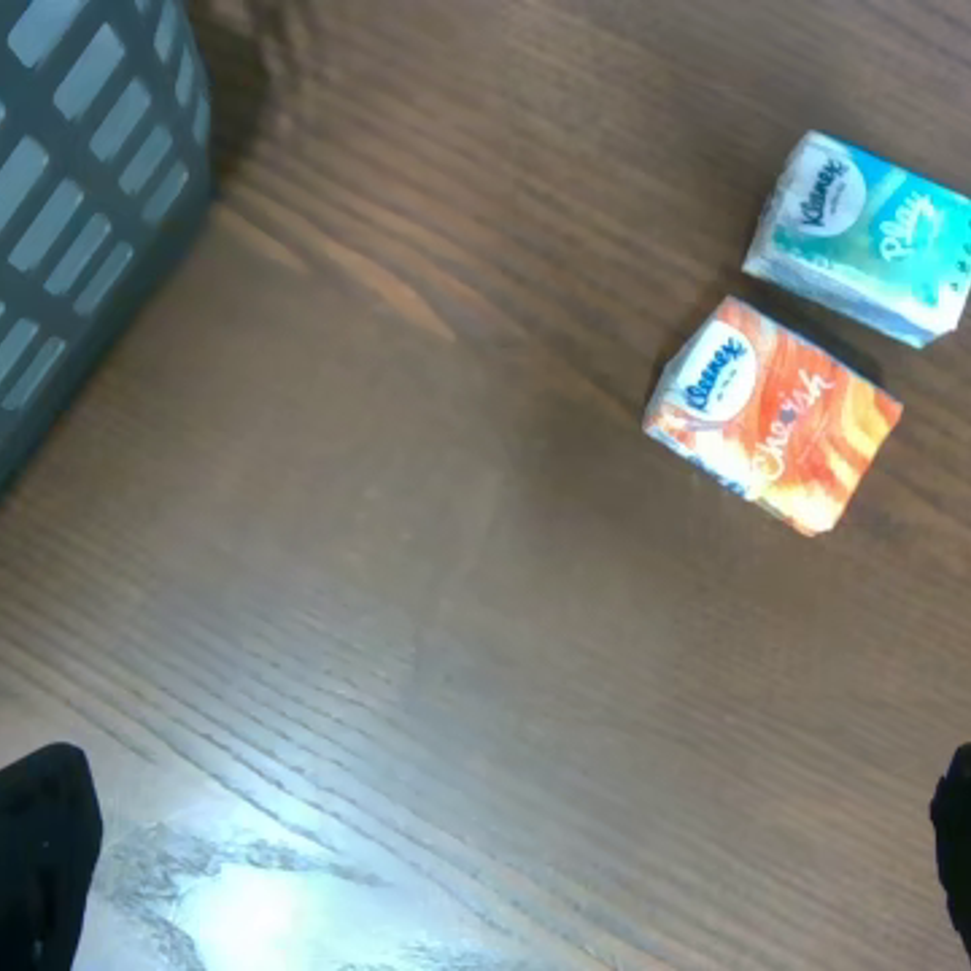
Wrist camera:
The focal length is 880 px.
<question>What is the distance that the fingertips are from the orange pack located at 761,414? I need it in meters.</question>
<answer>0.229 meters</answer>
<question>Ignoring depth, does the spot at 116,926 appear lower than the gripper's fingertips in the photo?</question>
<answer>Yes</answer>
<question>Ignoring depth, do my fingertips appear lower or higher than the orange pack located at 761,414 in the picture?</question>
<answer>Lower</answer>
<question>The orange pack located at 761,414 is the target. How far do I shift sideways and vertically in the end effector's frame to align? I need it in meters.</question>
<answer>Right by 0.087 meters, down by 0.037 meters</answer>
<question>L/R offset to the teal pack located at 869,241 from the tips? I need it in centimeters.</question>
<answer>Right by 12.7 centimeters</answer>
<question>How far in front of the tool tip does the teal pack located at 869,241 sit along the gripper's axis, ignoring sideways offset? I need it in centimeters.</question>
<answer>24.3 centimeters</answer>
